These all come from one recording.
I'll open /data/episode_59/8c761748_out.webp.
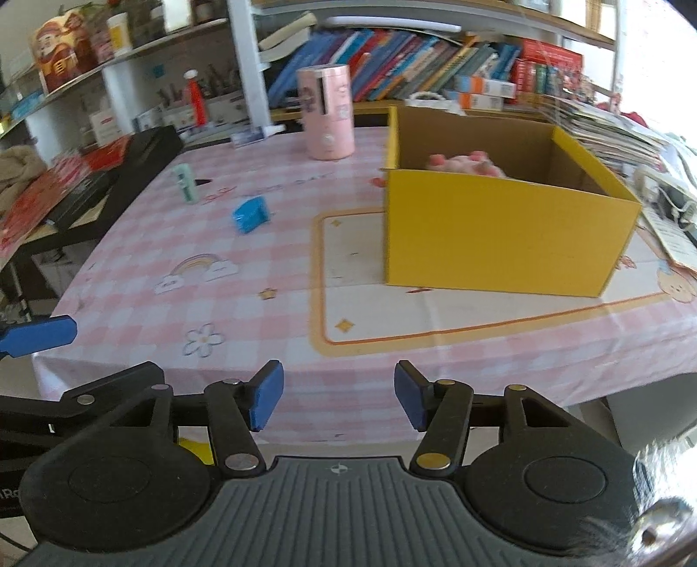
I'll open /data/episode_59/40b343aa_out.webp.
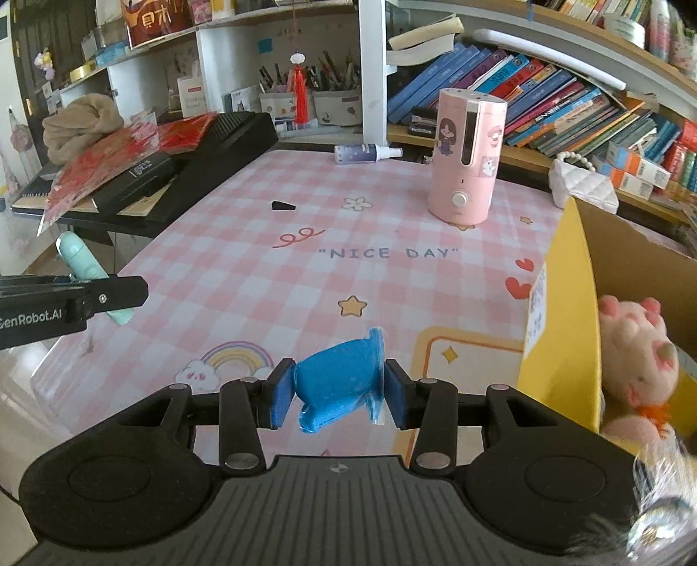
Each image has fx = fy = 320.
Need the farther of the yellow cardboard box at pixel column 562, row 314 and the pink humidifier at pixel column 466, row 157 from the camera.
The pink humidifier.
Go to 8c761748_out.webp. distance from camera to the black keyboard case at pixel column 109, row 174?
53.7 cm.
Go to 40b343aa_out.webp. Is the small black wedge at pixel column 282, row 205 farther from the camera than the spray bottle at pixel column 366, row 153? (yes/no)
No.
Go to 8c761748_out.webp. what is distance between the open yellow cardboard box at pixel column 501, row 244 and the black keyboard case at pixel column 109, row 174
71.8 cm.
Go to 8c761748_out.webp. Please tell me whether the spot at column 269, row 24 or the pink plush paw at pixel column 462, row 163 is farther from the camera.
The spot at column 269, row 24.
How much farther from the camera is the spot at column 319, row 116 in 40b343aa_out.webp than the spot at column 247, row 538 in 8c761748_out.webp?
65.7 cm.
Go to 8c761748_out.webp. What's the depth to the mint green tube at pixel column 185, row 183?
44.1 cm.
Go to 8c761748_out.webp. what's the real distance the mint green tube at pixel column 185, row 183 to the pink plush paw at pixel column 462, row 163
39.0 cm.
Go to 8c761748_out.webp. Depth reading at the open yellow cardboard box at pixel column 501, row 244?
24.7 cm.
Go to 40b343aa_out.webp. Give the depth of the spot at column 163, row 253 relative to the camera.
37.3 cm.
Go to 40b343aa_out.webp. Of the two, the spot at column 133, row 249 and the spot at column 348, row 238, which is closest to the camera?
The spot at column 348, row 238.
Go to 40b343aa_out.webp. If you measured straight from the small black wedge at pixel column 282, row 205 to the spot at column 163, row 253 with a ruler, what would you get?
17.2 cm.
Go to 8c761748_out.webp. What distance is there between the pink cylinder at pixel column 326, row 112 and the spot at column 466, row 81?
40.2 cm.
